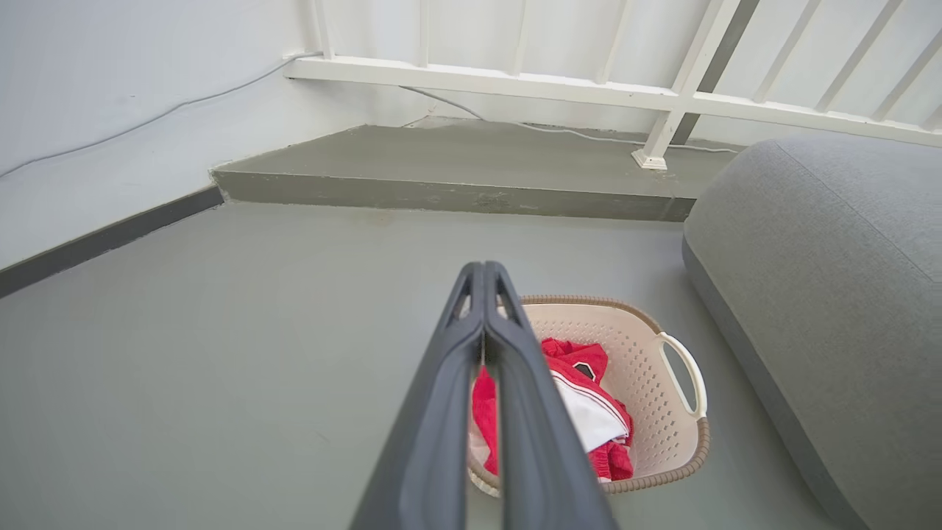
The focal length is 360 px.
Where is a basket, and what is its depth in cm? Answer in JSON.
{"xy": [580, 319], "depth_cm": 52.5}
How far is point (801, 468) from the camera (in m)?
0.443
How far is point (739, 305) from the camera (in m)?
0.541
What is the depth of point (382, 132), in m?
0.910
